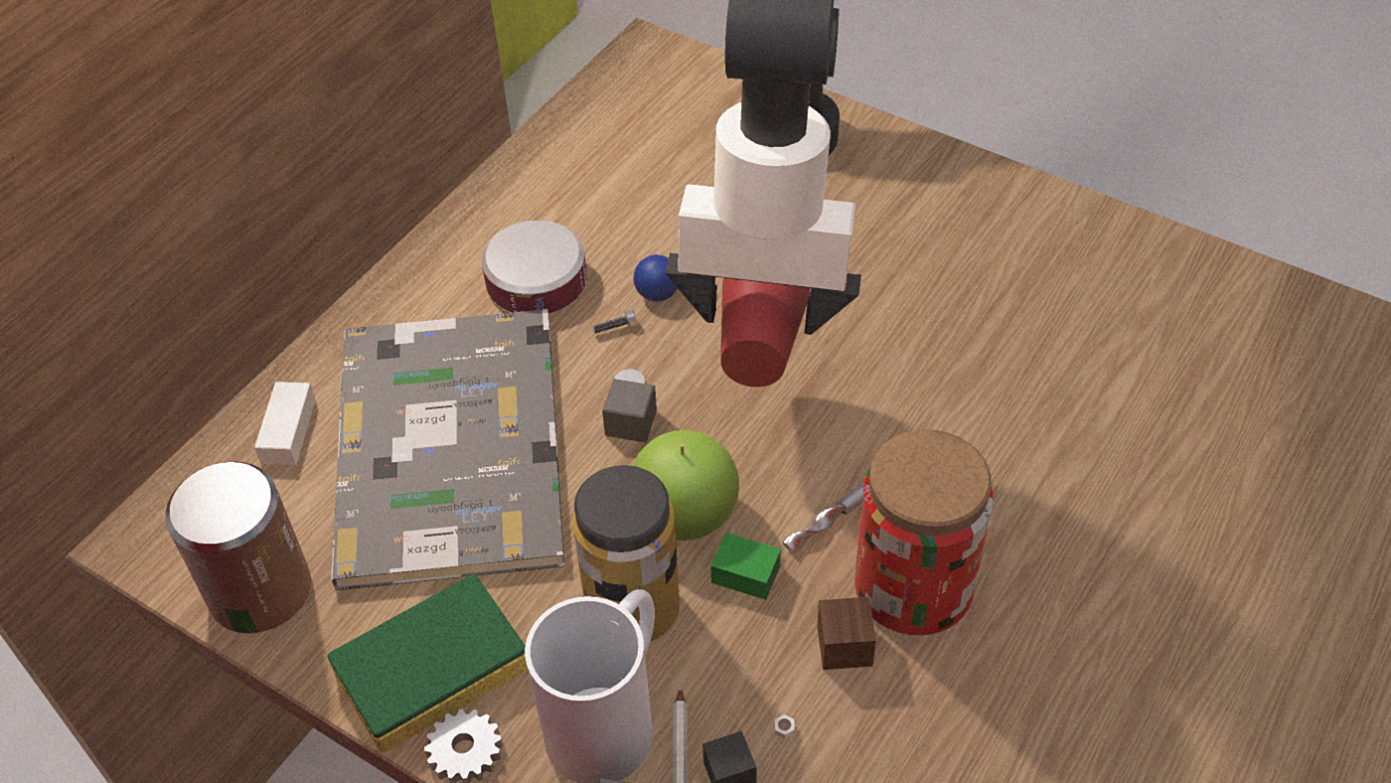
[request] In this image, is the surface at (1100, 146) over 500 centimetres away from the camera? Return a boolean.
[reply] false
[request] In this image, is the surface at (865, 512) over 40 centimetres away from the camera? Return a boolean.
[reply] true
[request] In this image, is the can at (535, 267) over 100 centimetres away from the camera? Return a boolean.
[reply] true
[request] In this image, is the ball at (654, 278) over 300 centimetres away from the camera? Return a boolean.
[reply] false
